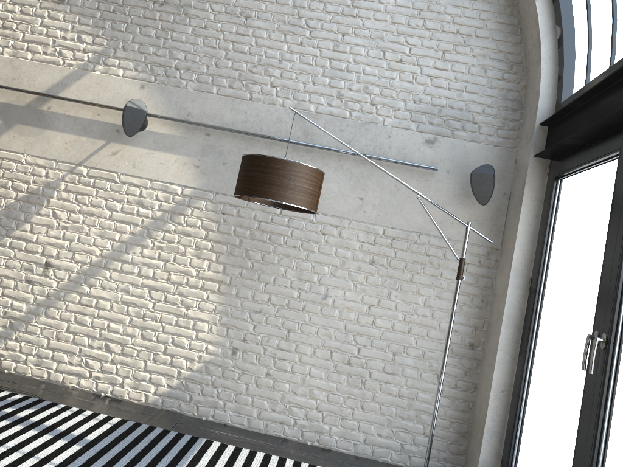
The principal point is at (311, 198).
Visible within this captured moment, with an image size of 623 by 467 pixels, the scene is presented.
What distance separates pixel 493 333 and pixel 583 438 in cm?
132

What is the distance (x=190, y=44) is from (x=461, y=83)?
2.24 m

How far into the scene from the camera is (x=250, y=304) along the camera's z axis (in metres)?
4.19

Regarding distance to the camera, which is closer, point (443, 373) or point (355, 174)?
point (443, 373)

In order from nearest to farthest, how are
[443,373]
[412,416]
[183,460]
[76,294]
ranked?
[183,460], [443,373], [412,416], [76,294]

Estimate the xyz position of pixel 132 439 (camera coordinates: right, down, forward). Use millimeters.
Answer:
(-1140, 1542, 3437)

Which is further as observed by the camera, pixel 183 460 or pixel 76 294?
pixel 76 294

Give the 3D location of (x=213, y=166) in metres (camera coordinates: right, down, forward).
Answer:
(-0.78, -0.25, 4.33)

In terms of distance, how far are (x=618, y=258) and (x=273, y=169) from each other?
1900 mm

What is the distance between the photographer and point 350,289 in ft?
13.6

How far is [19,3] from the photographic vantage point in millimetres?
4606

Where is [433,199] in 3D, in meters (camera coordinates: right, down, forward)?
(0.95, 0.01, 4.19)

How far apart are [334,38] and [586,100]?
200 cm

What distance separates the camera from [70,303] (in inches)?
169

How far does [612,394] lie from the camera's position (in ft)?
8.15

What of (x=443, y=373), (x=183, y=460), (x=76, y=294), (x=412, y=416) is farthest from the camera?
(x=76, y=294)

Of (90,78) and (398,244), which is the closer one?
(398,244)

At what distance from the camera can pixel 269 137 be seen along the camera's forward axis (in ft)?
14.0

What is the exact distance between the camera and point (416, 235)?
4.17 meters

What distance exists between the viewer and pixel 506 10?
433cm

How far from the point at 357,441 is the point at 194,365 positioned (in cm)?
136

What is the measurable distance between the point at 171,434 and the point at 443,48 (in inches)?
138

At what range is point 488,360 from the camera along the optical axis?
3.88m
